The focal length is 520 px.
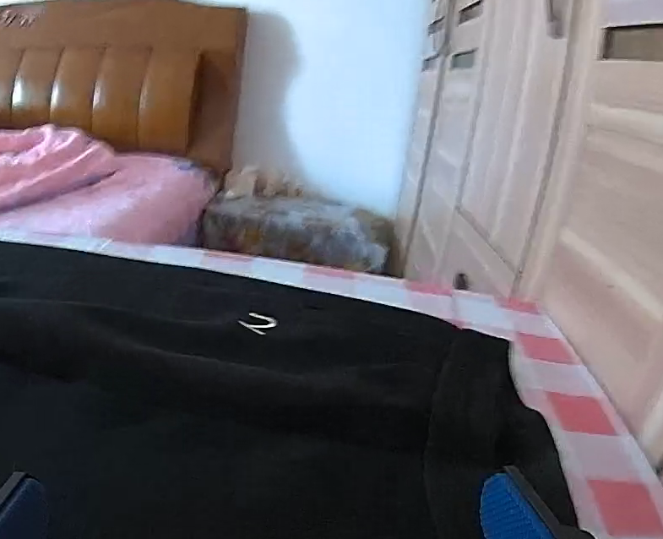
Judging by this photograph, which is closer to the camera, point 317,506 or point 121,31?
point 317,506

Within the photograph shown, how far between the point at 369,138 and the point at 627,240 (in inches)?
55.83

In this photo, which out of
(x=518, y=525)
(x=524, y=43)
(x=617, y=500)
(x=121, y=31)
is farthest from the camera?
(x=121, y=31)

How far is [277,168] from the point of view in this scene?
5.928ft

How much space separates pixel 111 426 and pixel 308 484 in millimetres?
114

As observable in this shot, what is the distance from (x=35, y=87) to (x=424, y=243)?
140.7 centimetres

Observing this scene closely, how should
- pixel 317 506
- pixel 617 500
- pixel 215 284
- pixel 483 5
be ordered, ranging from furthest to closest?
pixel 483 5
pixel 215 284
pixel 617 500
pixel 317 506

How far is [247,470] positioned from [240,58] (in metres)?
1.617

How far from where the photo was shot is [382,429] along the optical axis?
11.48 inches

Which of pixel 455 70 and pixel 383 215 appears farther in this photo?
pixel 383 215

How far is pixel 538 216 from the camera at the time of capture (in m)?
0.625

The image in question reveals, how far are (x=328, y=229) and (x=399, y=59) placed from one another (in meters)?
0.666

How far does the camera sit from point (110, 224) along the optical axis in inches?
39.39

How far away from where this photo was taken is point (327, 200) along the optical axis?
1810mm

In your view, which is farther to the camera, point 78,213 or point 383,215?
point 383,215

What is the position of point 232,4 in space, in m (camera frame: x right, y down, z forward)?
(-0.310, -0.921, 1.614)

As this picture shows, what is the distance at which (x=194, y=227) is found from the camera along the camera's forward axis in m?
1.455

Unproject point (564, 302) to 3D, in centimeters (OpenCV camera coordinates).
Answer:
(25.0, 2.9, 52.0)

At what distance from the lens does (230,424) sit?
28.4 cm

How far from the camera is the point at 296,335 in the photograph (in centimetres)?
39.6

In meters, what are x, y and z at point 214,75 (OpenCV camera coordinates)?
(-0.369, -0.648, 1.613)

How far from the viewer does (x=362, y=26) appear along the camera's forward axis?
1.629 m

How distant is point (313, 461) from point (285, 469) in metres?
0.017
